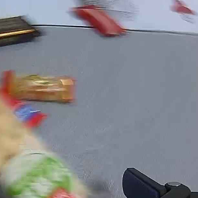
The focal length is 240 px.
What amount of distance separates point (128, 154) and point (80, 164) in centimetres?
4.4

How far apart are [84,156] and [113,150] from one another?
2.5 cm

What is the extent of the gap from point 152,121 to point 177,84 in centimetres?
9.2

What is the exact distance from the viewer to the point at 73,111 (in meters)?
0.209

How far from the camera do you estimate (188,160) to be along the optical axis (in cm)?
21.2

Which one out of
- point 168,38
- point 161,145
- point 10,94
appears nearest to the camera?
point 10,94

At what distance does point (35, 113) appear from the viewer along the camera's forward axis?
18.9 cm

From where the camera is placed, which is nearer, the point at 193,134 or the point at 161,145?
the point at 161,145

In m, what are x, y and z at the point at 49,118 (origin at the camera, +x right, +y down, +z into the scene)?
(-0.040, 0.016, 0.194)

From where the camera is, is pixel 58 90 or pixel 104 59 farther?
pixel 104 59

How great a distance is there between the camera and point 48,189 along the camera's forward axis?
12.1 cm

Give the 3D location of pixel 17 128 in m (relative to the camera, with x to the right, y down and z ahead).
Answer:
(-0.050, 0.018, 0.144)

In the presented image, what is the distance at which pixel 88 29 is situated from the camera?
1.113ft

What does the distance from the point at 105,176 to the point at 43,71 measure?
0.123m

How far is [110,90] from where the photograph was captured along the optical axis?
24.9 cm

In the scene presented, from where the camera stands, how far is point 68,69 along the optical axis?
0.251 meters

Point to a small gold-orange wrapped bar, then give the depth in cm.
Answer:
(43,88), 20.7 cm

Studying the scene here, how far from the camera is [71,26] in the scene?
0.334 meters
